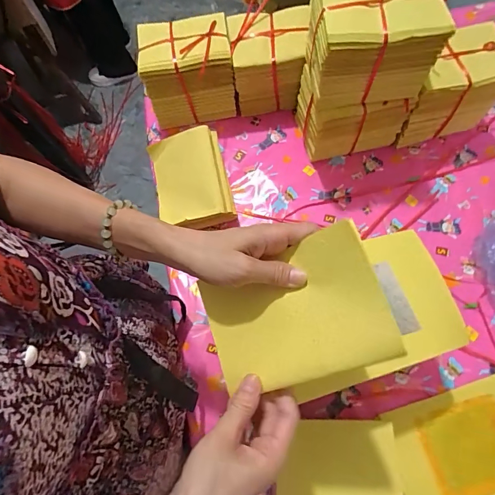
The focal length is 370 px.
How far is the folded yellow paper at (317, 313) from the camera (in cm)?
31.9
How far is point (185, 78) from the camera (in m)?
0.639
